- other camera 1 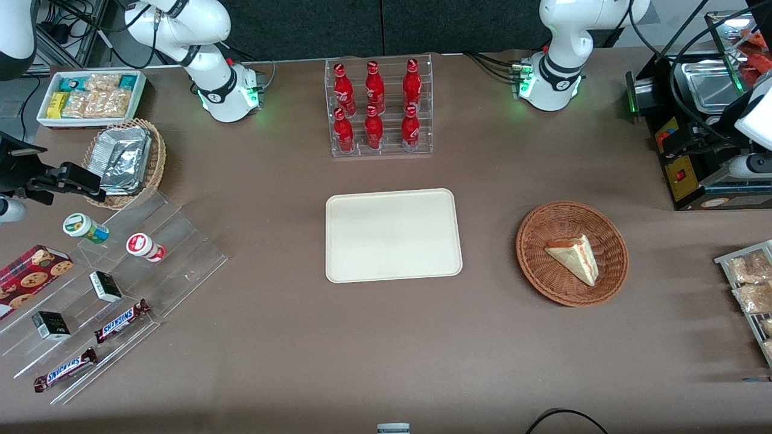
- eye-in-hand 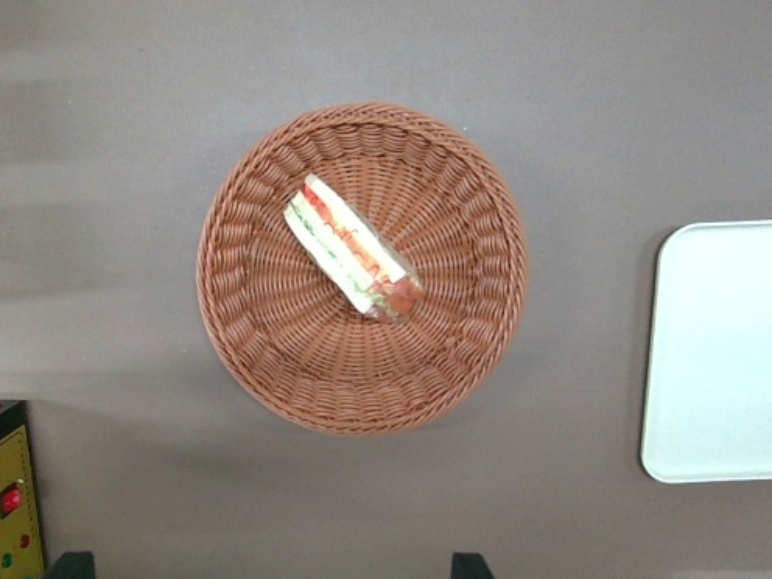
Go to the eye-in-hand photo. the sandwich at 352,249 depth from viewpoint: 48.6 cm.
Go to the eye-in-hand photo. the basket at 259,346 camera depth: 58.7 cm.
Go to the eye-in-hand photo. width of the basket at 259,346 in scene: 29.1 cm.
